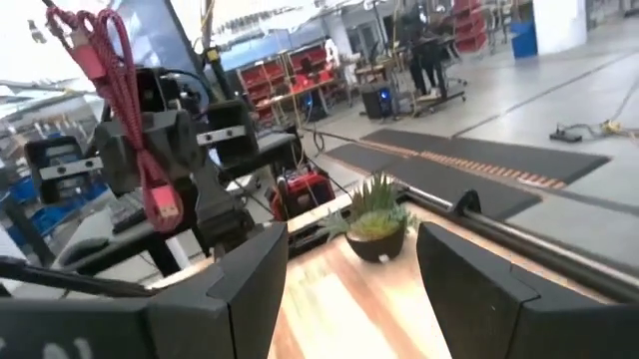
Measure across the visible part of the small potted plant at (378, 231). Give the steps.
True span ≈ 11.5 cm
Opposite edges: (352, 202), (398, 253)
Span in the image = √((398 - 352)² + (253 - 202)²) = 69 px
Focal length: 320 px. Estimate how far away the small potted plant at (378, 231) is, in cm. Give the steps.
Distance from the camera = focal length · true span / span in the image = 320 · 11.5 / 69 = 53.3 cm
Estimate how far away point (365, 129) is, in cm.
502.0
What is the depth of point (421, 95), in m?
4.945
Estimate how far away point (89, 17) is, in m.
0.175
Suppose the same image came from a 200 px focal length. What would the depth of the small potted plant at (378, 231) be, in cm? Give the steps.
Distance from the camera = focal length · true span / span in the image = 200 · 11.5 / 69 = 33.3 cm
